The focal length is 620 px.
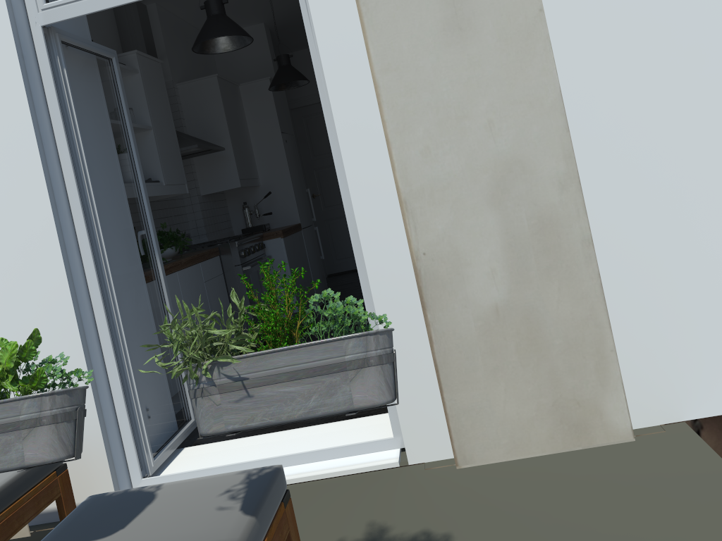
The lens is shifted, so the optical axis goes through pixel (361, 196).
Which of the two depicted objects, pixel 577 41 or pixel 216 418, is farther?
pixel 577 41

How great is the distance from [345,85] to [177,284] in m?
2.16

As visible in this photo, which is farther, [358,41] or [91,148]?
[91,148]

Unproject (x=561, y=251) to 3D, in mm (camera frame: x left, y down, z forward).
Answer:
(-714, 194, 2209)

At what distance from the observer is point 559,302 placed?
2.22m

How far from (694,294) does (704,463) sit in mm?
579

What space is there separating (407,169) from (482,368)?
0.77 meters

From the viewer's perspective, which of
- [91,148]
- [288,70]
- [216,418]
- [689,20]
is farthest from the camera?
[91,148]

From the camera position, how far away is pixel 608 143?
7.43 ft

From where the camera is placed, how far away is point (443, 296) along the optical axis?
2.26 metres

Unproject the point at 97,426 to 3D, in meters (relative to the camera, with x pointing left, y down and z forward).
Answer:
(1.08, 0.94, 2.54)

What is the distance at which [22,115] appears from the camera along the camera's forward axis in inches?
99.4

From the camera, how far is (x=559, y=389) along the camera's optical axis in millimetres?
2228

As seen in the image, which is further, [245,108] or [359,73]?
[245,108]

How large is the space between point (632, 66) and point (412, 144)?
84cm

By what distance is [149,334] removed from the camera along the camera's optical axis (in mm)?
8555

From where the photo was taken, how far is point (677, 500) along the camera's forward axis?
1806mm

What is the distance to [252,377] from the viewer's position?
52.5 inches

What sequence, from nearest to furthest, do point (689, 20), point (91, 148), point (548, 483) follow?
point (548, 483) → point (689, 20) → point (91, 148)

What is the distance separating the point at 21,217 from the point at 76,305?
0.42 m

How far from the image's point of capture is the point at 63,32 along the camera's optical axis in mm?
2777

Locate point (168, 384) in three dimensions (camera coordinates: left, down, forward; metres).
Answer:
(2.38, 2.34, 7.69)

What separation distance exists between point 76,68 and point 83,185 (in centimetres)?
920
